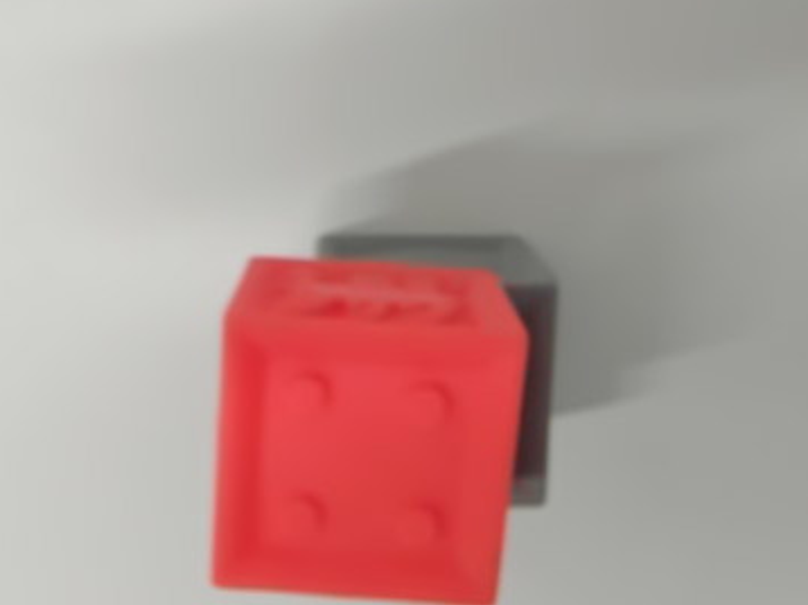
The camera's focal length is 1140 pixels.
The red cube is at a depth of 204 mm.
The span of the red cube from edge to edge is 53 mm.
